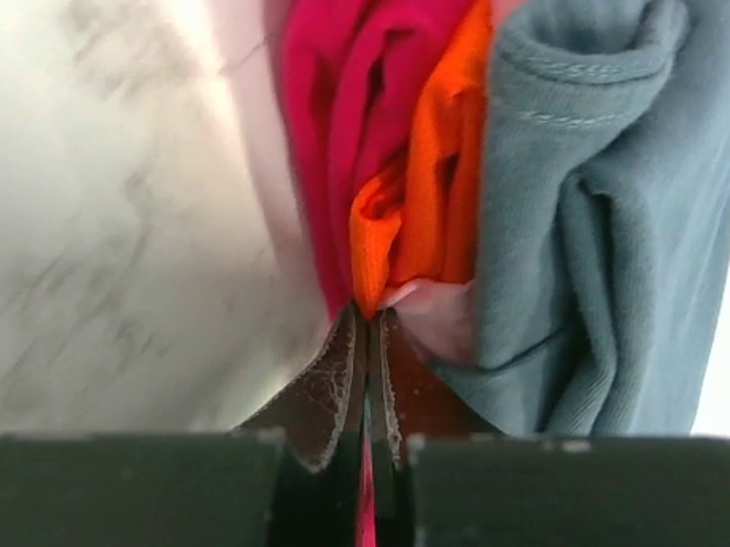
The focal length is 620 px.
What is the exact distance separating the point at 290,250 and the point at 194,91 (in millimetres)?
46

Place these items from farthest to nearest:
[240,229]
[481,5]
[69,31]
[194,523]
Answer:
1. [240,229]
2. [481,5]
3. [69,31]
4. [194,523]

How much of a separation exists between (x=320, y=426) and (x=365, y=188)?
0.049m

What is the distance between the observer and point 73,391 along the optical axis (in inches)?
3.81

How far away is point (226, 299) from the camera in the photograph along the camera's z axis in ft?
0.407

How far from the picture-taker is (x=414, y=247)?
0.381ft

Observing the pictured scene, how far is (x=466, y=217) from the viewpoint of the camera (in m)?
0.110

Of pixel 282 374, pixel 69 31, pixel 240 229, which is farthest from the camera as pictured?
pixel 282 374

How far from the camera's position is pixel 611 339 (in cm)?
11.4

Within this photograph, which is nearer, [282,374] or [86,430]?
[86,430]

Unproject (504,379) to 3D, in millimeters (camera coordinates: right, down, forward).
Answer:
(28, 21, 124)

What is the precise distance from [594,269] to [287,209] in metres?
0.065

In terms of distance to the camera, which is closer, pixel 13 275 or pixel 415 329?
pixel 13 275

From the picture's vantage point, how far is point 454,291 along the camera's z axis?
0.119 meters

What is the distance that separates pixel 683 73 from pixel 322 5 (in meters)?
0.070

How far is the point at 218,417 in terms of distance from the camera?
130 millimetres

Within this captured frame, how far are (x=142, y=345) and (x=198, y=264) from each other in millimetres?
17

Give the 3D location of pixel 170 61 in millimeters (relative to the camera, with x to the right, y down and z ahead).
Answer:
(-31, -34, 98)

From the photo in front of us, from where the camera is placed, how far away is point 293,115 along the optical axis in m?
0.120

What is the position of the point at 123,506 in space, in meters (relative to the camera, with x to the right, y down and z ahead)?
(-0.012, 0.012, 0.033)

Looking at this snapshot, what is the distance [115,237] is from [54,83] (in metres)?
0.025

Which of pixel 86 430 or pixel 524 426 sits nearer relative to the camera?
pixel 86 430

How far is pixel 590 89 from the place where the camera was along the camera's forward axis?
0.279 ft
